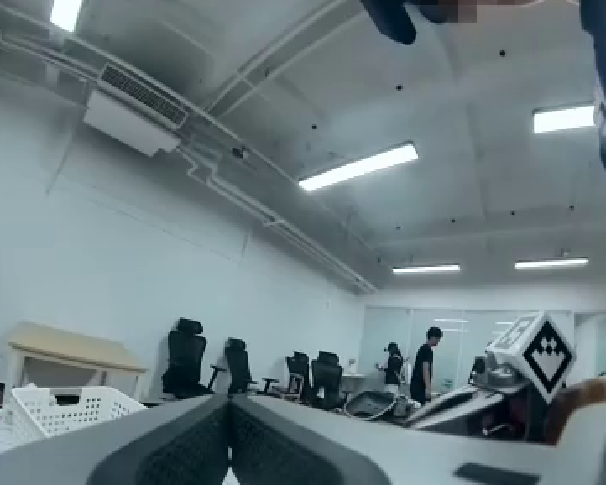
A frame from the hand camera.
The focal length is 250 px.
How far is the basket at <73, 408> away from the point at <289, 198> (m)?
around 4.15 m

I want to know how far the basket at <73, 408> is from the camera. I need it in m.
around 0.31 m

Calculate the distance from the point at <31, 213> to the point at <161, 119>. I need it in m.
around 1.59 m

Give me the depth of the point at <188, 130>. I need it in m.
around 2.53 m

